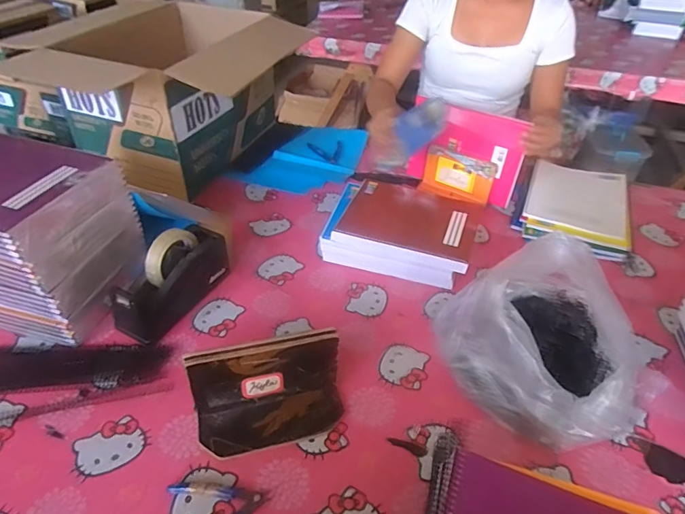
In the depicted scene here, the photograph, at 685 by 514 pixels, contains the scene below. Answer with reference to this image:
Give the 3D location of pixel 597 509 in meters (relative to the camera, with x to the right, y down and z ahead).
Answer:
(0.256, 0.253, 0.470)

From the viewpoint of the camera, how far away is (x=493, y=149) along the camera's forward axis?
1042 mm

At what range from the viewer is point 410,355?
0.764 m

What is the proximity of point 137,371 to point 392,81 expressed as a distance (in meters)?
0.926

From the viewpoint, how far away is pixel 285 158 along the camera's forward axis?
1.234 meters

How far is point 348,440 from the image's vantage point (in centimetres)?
64.5

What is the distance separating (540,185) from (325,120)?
166.6cm

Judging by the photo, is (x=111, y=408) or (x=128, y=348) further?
(x=128, y=348)

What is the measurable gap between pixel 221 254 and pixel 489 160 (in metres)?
0.622

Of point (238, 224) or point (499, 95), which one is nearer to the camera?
point (238, 224)

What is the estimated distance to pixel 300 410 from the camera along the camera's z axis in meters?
0.675

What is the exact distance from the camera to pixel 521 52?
116.4 cm

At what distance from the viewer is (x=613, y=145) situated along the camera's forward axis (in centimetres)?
226.5

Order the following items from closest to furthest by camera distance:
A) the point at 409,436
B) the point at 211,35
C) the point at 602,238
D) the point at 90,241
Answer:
the point at 409,436 < the point at 90,241 < the point at 602,238 < the point at 211,35

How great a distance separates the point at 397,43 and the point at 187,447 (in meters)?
1.045

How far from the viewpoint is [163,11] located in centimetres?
127.1

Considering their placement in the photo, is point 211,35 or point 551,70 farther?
point 211,35

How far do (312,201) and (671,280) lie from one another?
0.760 m

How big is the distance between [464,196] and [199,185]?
0.626 metres

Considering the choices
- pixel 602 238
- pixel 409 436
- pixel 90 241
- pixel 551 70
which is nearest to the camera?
pixel 409 436

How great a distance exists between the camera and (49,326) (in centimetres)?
75.0

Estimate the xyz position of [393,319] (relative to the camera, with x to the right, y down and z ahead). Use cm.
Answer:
(8.9, 11.0, 82.9)

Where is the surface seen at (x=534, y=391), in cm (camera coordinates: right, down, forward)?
(24.5, 17.2, 59.9)
